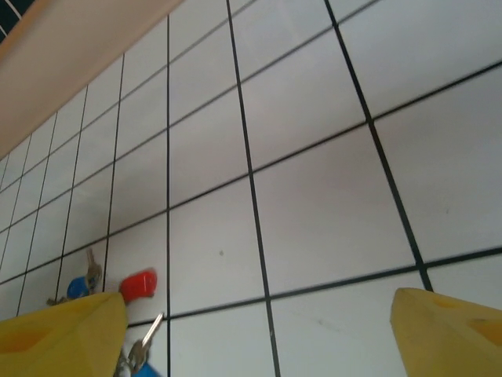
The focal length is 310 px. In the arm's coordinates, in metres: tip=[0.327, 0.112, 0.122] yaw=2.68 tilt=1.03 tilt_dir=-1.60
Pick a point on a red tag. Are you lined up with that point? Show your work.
Red tag: at (140, 284)
Spot straight below the gripper: (368, 317)
Offset right in the picture: about -0.197 m
Offset up in the picture: about 0.034 m
Picture right, in the arm's axes = (cos(yaw), sin(yaw)) = (cos(2.68), sin(2.68)) = (-0.895, 0.445)
Picture up, in the arm's axes = (-sin(yaw), cos(yaw)) = (-0.445, -0.895)
Move = offset right * picture right + offset up * picture up = -0.197 * (-0.895, 0.445) + 0.034 * (-0.445, -0.895) = (0.161, -0.118) m
Goal = tip + move = (0.327, 0.112) + (0.161, -0.118) = (0.488, -0.006) m
Distance to move = sqrt(0.161^2 + (-0.118)^2) = 0.200 m
Lined up (within 0.02 m)? 0.200 >= 0.02, so no
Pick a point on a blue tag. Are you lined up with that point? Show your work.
Blue tag: at (77, 287)
Spot straight below the gripper: (368, 317)
Offset right in the picture: about -0.315 m
Offset up in the picture: about 0.041 m
Picture right, in the arm's axes = (cos(yaw), sin(yaw)) = (cos(2.68), sin(2.68)) = (-0.895, 0.445)
Picture up, in the arm's axes = (-sin(yaw), cos(yaw)) = (-0.445, -0.895)
Move = offset right * picture right + offset up * picture up = -0.315 * (-0.895, 0.445) + 0.041 * (-0.445, -0.895) = (0.264, -0.177) m
Goal = tip + move = (0.327, 0.112) + (0.264, -0.177) = (0.591, -0.065) m
Distance to move = sqrt(0.264^2 + (-0.177)^2) = 0.318 m
Lined up (within 0.02 m)? 0.318 >= 0.02, so no
